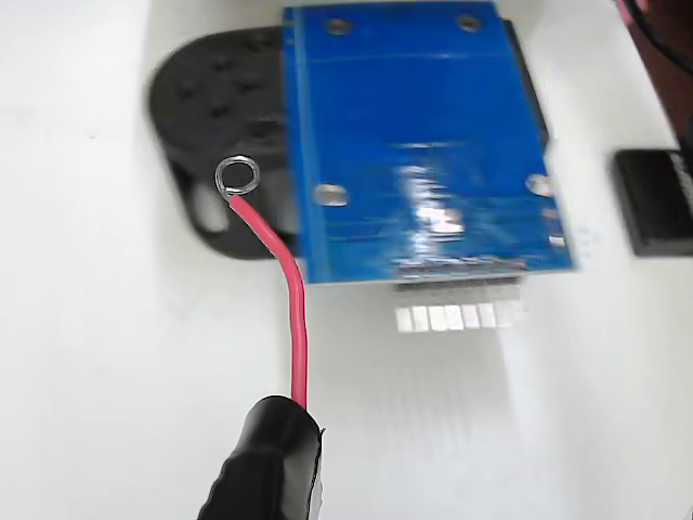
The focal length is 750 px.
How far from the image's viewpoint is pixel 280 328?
0.959 ft

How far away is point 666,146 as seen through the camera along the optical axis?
333 millimetres

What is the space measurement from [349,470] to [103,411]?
100 millimetres

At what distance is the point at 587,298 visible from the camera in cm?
29.7

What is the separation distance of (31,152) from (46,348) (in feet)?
0.35

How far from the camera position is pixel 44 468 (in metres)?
0.26

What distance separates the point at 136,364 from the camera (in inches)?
11.22

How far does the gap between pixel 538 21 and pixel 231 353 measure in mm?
235

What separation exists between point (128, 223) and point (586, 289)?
19.9 centimetres

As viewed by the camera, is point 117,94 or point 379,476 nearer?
point 379,476

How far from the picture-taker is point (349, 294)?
299 millimetres

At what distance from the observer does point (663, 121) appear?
0.34 m

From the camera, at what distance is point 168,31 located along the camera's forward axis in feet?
1.21

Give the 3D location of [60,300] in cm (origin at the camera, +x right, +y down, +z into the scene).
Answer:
(-13.3, 1.6, 29.8)

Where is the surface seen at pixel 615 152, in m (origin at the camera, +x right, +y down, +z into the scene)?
(0.117, -0.052, 0.331)

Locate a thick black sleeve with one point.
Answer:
(272,459)

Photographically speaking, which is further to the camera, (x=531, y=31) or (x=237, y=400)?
(x=531, y=31)
